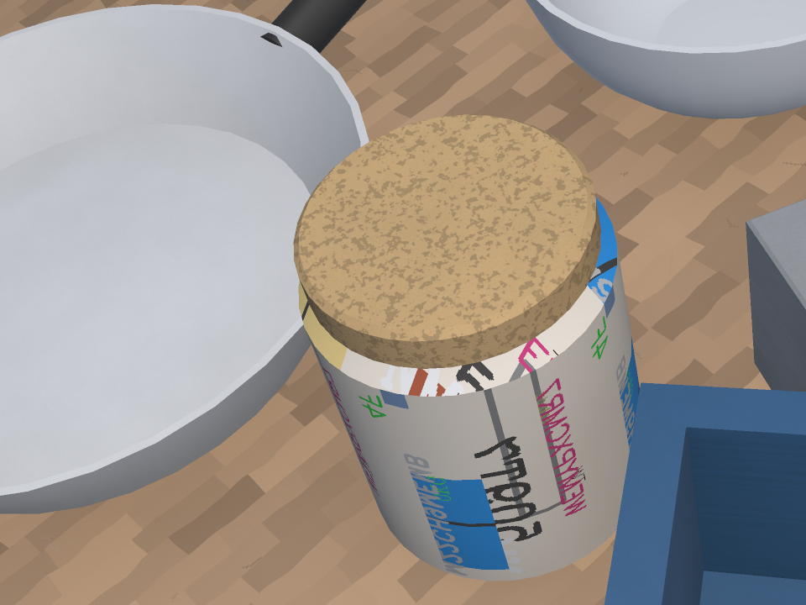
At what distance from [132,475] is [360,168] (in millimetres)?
140

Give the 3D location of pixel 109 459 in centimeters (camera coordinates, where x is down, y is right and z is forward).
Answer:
(4.8, -9.0, 45.7)

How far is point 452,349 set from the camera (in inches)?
14.52

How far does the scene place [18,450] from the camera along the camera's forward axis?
0.522 m

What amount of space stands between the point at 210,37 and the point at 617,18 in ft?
0.536

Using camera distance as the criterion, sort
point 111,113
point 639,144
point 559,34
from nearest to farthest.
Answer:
point 559,34 < point 639,144 < point 111,113

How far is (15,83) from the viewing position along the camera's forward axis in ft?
2.035

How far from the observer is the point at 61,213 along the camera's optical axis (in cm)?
59.9

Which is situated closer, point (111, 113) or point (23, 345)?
point (23, 345)

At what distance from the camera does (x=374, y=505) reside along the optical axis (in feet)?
1.575

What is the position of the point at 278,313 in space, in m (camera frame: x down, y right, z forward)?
(0.004, -0.045, 0.538)

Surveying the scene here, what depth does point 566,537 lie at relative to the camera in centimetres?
43.3

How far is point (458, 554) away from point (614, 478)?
0.051 m

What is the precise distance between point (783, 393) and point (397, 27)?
1.009 feet

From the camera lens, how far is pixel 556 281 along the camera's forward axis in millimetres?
369

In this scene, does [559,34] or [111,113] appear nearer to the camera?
[559,34]

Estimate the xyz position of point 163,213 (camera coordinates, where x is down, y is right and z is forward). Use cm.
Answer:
(-3.5, -9.4, 58.6)

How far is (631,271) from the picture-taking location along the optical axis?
52.1 centimetres

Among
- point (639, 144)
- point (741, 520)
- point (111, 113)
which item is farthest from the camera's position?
point (111, 113)

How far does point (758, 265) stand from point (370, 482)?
0.431 ft

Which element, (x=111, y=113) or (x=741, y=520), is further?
(x=111, y=113)

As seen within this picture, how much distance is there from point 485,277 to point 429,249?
19 millimetres

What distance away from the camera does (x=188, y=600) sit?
471 millimetres
